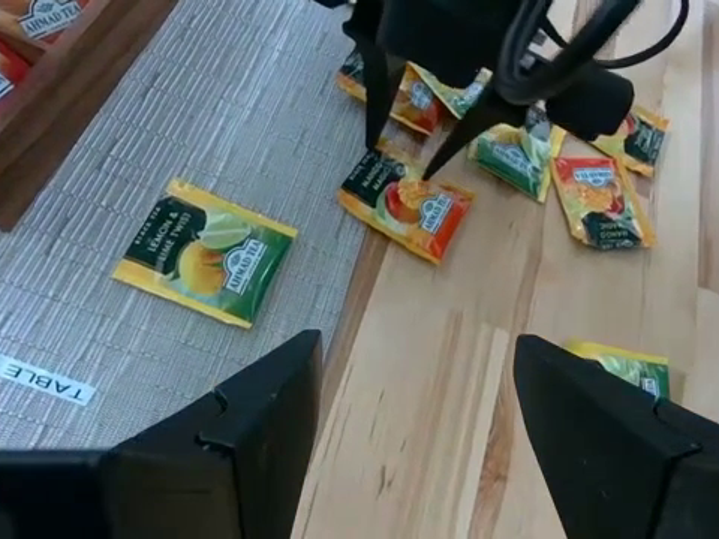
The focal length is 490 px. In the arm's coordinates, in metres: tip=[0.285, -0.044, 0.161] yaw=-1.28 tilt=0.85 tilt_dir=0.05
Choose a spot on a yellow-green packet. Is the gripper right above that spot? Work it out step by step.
Yellow-green packet: at (204, 253)
Where the gripper would land: (324, 447)
Error right in the image ≈ -0.073 m
Error up in the image ≈ 0.097 m
Image right, in the arm's axes = (cos(yaw), sin(yaw)) = (cos(-1.28), sin(-1.28)) = (0.287, -0.958)
Image up, in the arm's axes = (-sin(yaw), cos(yaw)) = (0.958, 0.287)
Move = error right × image right + error up × image up = -0.073 × (0.287, -0.958) + 0.097 × (0.958, 0.287) = (0.072, 0.098) m
New position = tip + move = (0.285, -0.044) + (0.072, 0.098) = (0.357, 0.054) m
Length of the move = √(0.072² + 0.098²) = 0.122 m
Lined up (within 0.02 m)? 0.122 ≥ 0.02, so no
